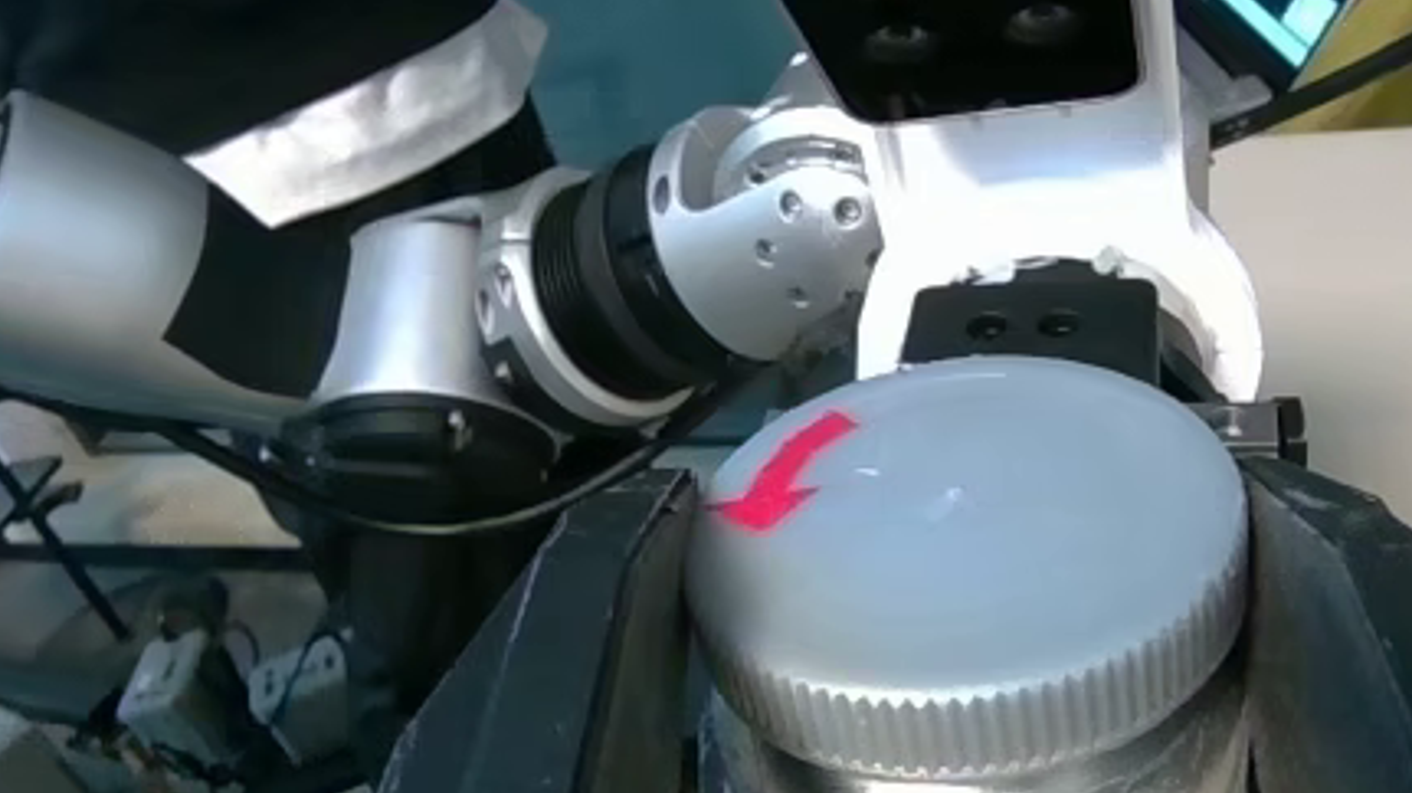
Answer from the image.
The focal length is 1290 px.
In centimetres, what is the displacement from the camera's optical center to the red arrow? Use the axes x right, y down, z forward.
-0.9, 0.7, 12.9
